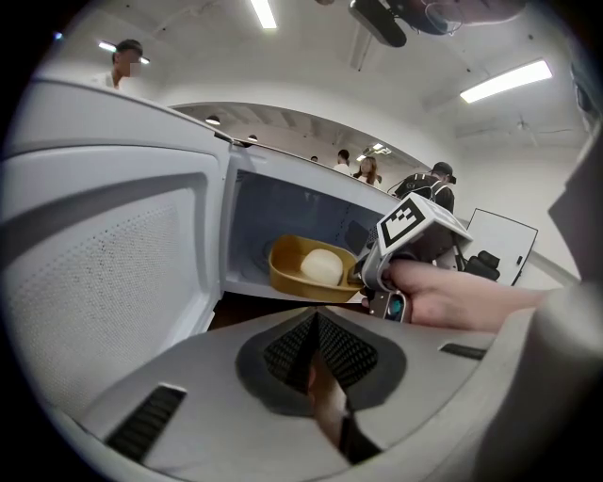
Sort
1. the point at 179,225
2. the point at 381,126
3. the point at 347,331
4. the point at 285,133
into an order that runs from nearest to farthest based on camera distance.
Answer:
the point at 347,331, the point at 179,225, the point at 381,126, the point at 285,133

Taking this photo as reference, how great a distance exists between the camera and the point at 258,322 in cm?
8.0

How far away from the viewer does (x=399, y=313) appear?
12.1cm

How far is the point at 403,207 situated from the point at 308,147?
15.039 feet

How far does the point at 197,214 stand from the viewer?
11.1 centimetres

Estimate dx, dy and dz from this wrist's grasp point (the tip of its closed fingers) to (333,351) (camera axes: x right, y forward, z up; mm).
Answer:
(9, -29, -23)

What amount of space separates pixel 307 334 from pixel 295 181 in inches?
6.20

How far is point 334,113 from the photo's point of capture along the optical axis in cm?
177.6

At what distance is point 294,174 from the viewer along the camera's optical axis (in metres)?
0.160

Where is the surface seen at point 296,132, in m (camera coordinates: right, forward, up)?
(-0.348, 3.622, 3.153)

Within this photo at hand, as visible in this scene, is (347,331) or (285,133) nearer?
(347,331)

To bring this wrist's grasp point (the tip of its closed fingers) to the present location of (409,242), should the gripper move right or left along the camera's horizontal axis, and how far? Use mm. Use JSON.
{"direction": "right", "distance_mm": 87}

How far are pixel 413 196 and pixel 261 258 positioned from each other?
28.8 cm

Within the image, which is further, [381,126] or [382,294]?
[381,126]

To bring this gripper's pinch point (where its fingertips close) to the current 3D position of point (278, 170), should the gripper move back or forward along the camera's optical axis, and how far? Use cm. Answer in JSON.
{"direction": "forward", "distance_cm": 4.5}

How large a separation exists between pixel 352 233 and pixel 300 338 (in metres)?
0.336

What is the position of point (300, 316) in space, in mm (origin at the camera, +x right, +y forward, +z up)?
(-6, 91, -54)

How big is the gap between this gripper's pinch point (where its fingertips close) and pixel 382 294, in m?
0.083

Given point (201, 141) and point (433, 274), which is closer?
point (201, 141)

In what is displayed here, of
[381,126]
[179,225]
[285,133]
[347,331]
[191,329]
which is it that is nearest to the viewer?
[347,331]

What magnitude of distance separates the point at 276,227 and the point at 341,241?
20.3 cm

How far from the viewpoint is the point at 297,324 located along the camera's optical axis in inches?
3.15

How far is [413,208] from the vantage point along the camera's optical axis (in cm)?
12.4

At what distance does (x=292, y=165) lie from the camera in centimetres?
15.5

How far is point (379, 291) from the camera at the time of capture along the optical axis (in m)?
0.147

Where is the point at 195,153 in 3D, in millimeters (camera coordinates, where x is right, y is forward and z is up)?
(-77, 74, 58)

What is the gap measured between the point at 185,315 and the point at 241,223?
0.261 metres
